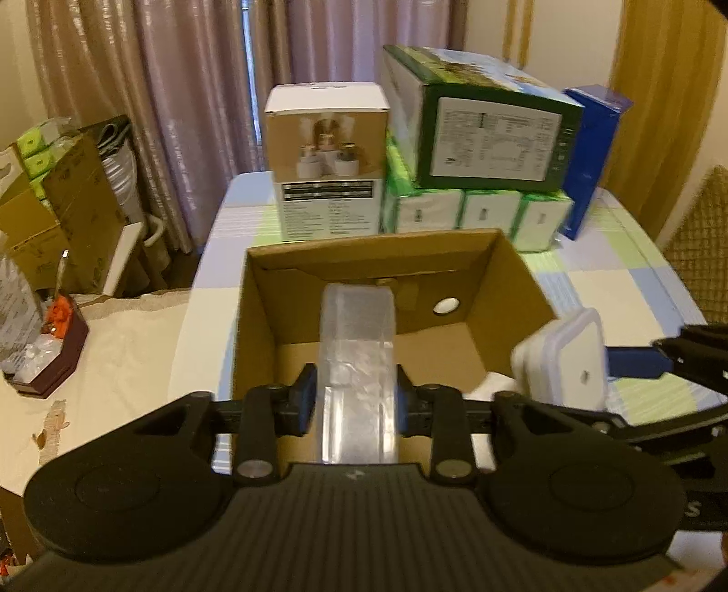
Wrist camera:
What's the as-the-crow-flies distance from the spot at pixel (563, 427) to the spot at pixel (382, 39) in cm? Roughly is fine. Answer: 137 cm
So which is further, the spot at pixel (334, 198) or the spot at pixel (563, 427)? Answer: the spot at pixel (334, 198)
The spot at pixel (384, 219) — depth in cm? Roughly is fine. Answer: 43 cm
